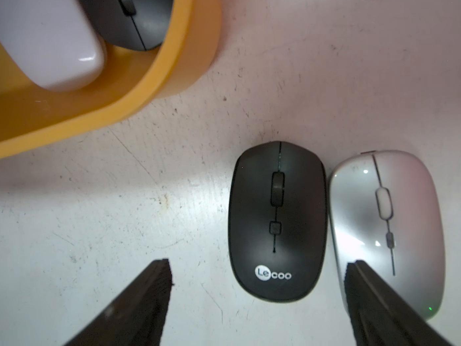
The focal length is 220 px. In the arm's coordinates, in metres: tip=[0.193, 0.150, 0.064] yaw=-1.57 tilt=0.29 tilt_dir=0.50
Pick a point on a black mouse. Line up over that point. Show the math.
Black mouse: at (277, 216)
Going straight down, the gripper lands at: (272, 231)
Error right in the picture ≈ 0.002 m
Error up in the picture ≈ 0.007 m
Picture right, in the arm's axes = (cos(yaw), sin(yaw)) = (cos(-1.57), sin(-1.57)) = (0.001, -1.000)
Picture up, in the arm's axes = (-sin(yaw), cos(yaw)) = (1.000, 0.001)
Move = error right × picture right + error up × picture up = 0.002 × (0.001, -1.000) + 0.007 × (1.000, 0.001) = (0.007, -0.002) m
New position = tip + move = (0.193, 0.150) + (0.007, -0.002) = (0.200, 0.148) m
Distance to move = √(0.007² + (-0.002)²) = 0.007 m
Lined up before the move (within 0.02 m)? 0.007 < 0.02, so yes
